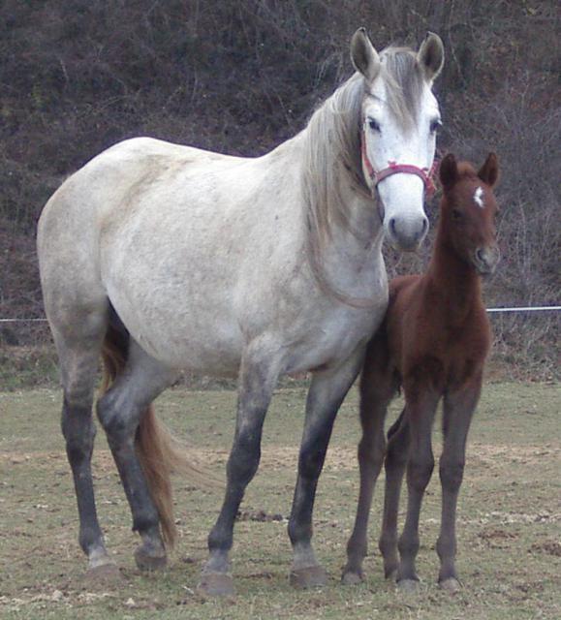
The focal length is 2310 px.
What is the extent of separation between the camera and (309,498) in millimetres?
10224

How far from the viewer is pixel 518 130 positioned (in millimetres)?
33687

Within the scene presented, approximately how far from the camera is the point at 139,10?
39257mm

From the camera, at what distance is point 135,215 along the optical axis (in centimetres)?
1102

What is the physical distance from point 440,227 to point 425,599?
4.98ft

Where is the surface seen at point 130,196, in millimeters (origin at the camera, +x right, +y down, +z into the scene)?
(-732, -555, 11281)

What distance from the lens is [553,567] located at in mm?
10291

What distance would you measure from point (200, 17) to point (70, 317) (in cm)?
2849

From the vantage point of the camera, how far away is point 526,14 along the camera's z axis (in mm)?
39615

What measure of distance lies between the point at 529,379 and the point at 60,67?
49.1 ft

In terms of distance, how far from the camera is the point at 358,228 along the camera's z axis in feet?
31.0

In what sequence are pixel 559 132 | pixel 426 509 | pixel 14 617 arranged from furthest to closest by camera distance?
pixel 559 132
pixel 426 509
pixel 14 617

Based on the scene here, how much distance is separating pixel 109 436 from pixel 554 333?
17.0 m

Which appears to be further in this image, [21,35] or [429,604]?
[21,35]

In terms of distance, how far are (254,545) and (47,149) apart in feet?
83.7

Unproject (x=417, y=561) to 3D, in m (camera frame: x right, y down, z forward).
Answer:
(0.63, 1.16, 10.72)

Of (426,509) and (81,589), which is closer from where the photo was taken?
(81,589)

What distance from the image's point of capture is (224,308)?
32.5 ft

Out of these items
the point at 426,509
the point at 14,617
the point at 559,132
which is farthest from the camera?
the point at 559,132

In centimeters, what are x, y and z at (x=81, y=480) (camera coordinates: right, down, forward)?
(-97, 84, 1133)

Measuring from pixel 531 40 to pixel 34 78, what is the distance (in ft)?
27.5

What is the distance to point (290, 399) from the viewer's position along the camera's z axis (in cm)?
2365

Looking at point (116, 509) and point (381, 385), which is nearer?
point (381, 385)
